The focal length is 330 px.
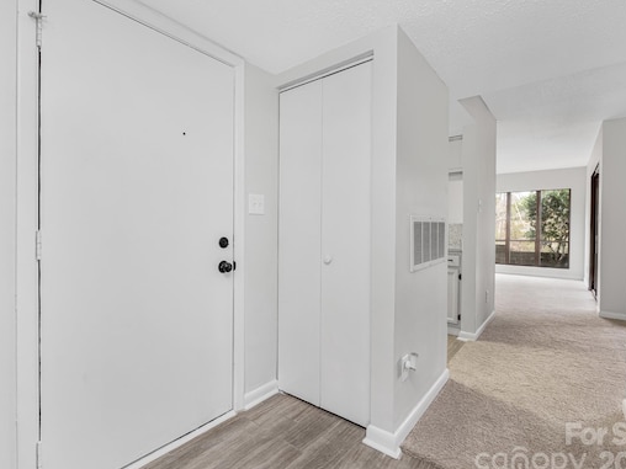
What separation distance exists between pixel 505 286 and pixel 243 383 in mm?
6318

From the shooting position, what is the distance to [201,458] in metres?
1.65

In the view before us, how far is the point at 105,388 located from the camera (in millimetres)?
1444

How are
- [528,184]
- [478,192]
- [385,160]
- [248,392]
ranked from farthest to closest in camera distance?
[528,184]
[478,192]
[248,392]
[385,160]

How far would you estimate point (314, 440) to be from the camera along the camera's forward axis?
1828 millimetres

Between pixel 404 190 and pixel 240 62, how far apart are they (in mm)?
1278

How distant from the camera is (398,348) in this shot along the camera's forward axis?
181 cm

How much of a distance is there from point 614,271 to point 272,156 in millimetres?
4557

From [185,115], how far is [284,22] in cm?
71

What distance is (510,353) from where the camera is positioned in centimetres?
306

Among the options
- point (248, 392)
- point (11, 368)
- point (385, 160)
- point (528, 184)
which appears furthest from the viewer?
point (528, 184)

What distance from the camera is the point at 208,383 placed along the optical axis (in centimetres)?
188

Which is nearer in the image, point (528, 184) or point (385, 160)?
point (385, 160)

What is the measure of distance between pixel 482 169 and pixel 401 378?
258 centimetres

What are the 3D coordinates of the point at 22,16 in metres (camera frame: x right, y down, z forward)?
(-1.11, -0.83, 1.19)

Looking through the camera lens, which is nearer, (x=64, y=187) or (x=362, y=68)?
(x=64, y=187)

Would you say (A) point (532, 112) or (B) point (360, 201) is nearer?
(B) point (360, 201)

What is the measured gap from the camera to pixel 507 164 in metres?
6.95

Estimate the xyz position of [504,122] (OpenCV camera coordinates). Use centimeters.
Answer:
(237, -140, 417)

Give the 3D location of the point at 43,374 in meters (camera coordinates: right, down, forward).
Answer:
(-1.09, 0.57, 1.27)

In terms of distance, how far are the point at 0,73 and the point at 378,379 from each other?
2.16m

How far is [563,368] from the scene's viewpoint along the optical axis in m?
2.75

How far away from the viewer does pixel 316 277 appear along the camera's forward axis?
2127 millimetres
